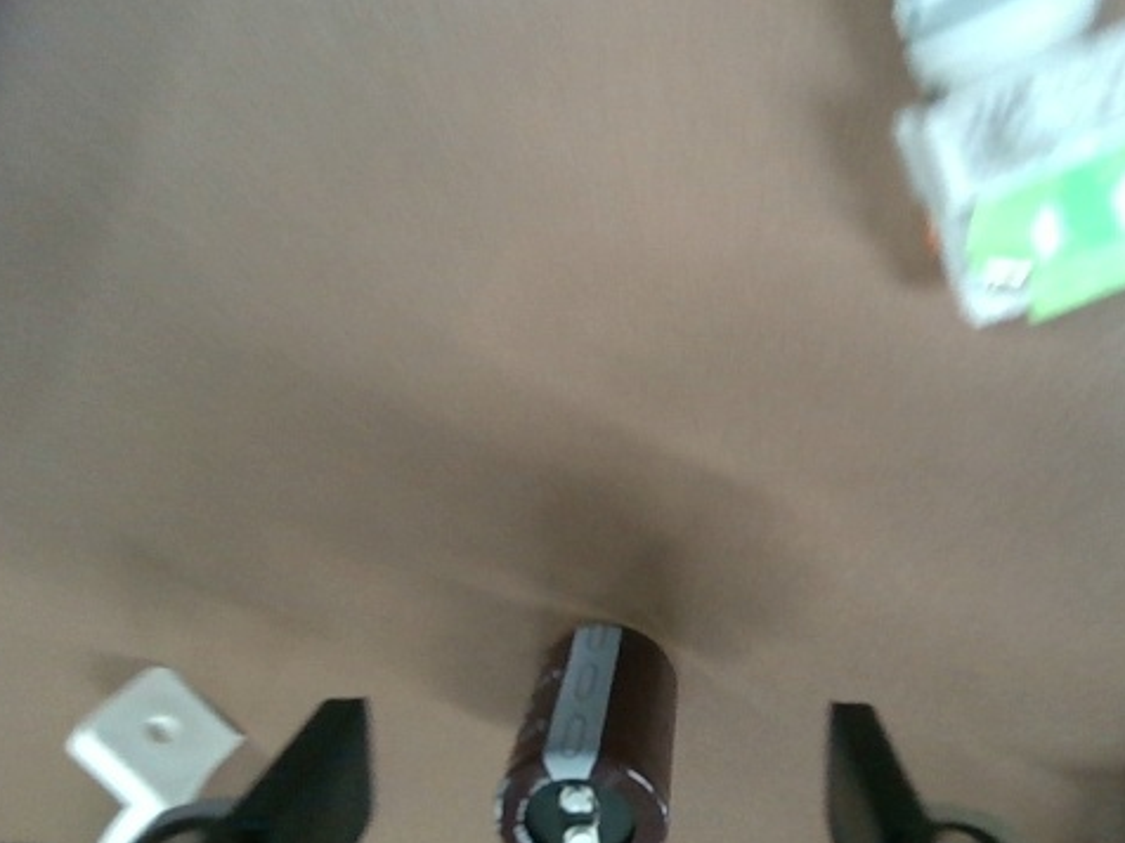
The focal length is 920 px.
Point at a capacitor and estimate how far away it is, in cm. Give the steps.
Position in the image: (582, 801)
Endpoints: (514, 750), (670, 760)
Size in the image = sqrt((670 - 514)^2 + (760 - 750)^2) = 156 px
Real size: about 2.7 cm
Depth = focal length * real size / size in the image = 920 * 2.7 / 156 = 15.9 cm
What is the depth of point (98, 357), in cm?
18.0
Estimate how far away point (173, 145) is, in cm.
16.6
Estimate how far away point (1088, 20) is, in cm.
12.4
